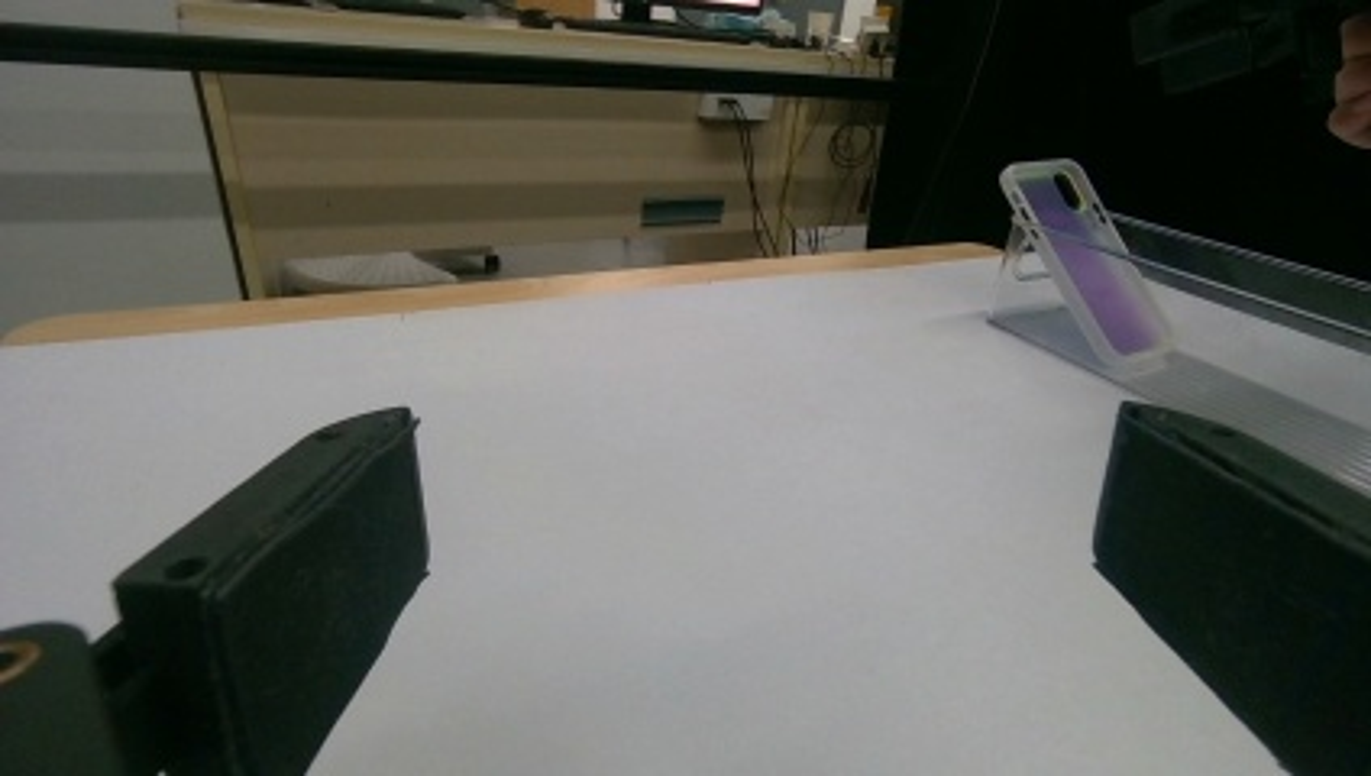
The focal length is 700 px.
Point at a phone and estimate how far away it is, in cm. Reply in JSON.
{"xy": [1055, 202], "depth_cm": 46.4}
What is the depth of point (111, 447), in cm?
27.2
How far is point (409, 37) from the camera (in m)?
1.226
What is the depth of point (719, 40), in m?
1.572
